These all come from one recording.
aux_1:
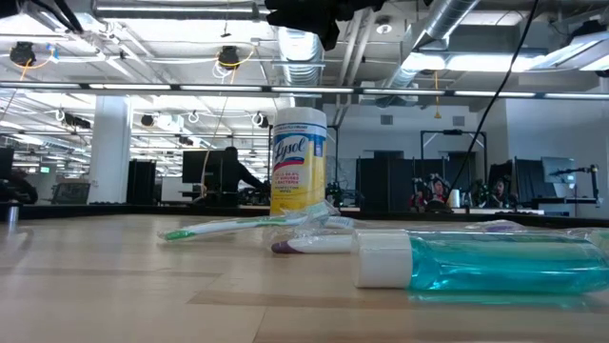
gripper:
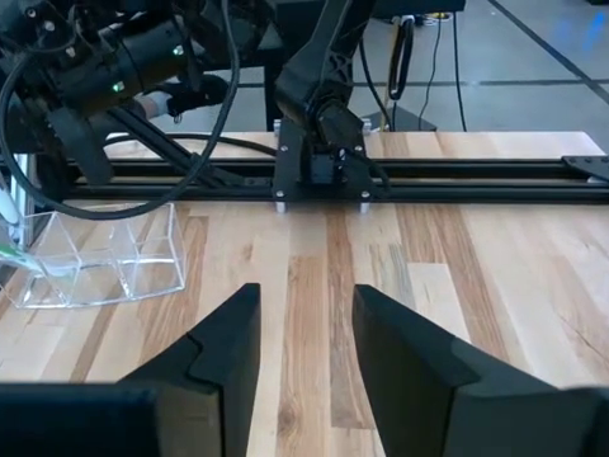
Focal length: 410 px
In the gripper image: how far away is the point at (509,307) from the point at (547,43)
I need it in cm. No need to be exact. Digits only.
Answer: 373
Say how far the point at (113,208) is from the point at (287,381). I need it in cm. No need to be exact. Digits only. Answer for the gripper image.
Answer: 34
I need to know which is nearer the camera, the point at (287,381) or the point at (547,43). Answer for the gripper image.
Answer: point at (287,381)
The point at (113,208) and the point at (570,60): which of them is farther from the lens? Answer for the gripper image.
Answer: point at (570,60)
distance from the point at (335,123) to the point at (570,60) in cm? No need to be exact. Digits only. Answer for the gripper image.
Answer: 344
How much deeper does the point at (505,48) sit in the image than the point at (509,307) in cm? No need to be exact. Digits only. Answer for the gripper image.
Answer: 288
